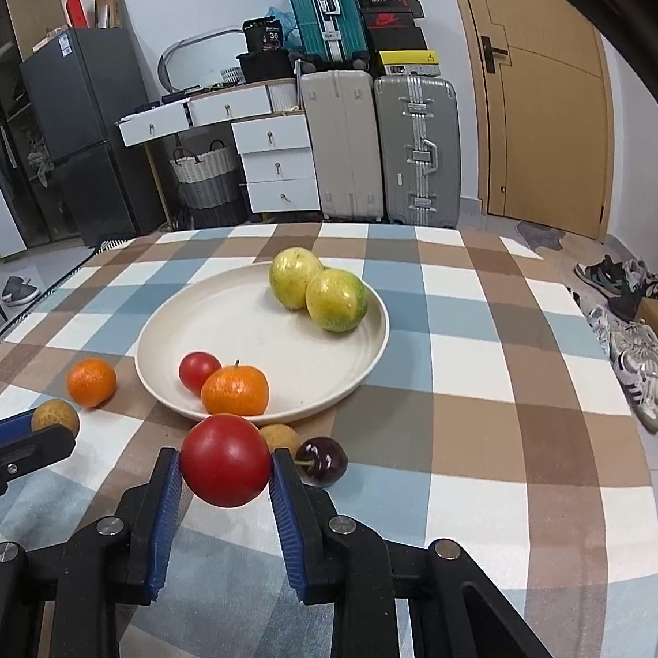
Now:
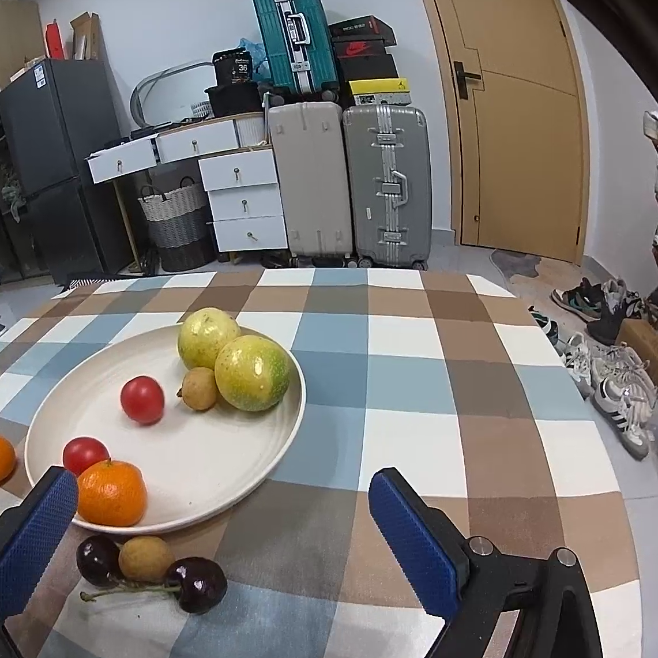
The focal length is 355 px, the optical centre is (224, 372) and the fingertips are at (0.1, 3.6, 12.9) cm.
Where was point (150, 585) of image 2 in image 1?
[285, 460]
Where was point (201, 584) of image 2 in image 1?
[330, 458]
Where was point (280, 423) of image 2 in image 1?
[365, 340]
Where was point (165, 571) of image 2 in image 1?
[297, 449]
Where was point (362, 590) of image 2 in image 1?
[448, 465]
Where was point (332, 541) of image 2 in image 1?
[419, 428]
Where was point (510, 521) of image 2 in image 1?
[549, 422]
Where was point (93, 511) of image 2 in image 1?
[230, 403]
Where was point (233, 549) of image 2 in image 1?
[342, 436]
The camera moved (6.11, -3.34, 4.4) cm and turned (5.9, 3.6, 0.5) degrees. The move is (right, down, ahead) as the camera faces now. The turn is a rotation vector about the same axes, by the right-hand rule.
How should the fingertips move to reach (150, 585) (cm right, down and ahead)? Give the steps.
Match in image 1: (285, 460)
Lens distortion: too large to triangulate
Depth by eye ≈ 15.9 cm
Right of the camera ≈ -3.9 cm
Down from the camera ≈ 11.1 cm
Offset = (right, down, depth) − fingertips = (-3.9, 11.1, 15.9) − (0.1, 3.6, 12.9) = (-4.0, 7.5, 3.0) cm
If I closed now, would that point be between the fingertips? no
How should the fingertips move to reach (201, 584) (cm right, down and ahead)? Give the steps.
Match in image 1: (330, 458)
Lens distortion: too large to triangulate
Depth by eye ≈ 14.7 cm
Right of the camera ≈ -1.1 cm
Down from the camera ≈ 10.1 cm
Offset = (right, down, depth) − fingertips = (-1.1, 10.1, 14.7) − (0.1, 3.6, 12.9) = (-1.2, 6.5, 1.8) cm
If I closed now, would that point be between the fingertips? no
